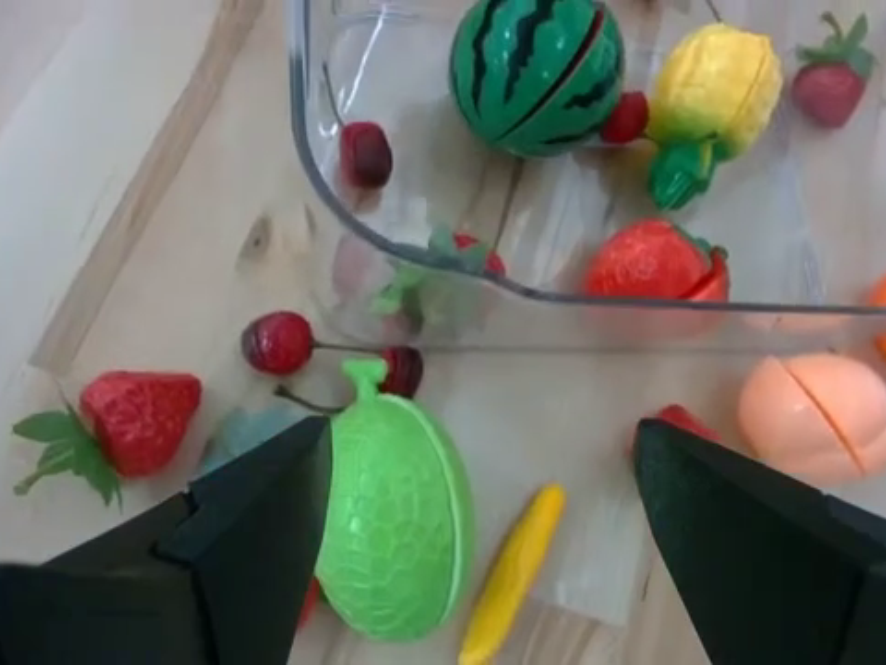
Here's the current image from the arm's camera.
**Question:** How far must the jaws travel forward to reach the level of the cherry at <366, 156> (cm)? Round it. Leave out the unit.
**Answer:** 13

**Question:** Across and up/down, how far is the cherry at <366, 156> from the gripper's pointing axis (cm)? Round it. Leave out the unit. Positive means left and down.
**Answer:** [+3, -4]

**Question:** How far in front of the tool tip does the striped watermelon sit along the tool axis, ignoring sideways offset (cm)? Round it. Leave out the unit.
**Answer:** 12

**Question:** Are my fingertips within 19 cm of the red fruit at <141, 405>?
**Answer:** yes

